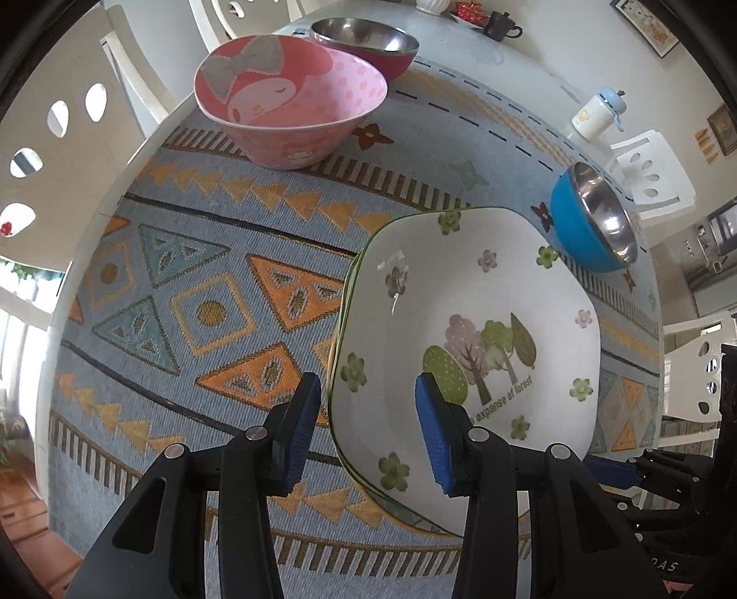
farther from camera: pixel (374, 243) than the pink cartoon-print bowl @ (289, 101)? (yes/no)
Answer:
no
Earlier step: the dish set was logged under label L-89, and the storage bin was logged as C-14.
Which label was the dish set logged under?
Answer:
Label L-89
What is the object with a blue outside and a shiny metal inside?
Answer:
It is a bowl with a metal lining.
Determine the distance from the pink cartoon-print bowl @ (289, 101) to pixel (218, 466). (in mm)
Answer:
271
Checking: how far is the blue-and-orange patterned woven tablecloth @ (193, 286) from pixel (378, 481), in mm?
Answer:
154
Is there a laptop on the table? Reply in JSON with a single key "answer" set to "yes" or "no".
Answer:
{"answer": "no"}
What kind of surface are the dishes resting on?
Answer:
They are on a table covered with a patterned cloth.
